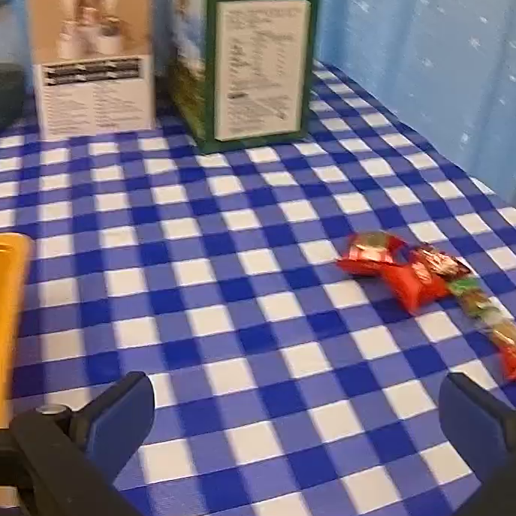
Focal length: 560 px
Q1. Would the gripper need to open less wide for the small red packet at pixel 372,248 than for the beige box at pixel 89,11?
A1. yes

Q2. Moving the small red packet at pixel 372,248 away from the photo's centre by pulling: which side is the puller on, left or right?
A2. right

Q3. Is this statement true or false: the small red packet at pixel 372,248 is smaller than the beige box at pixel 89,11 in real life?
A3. true

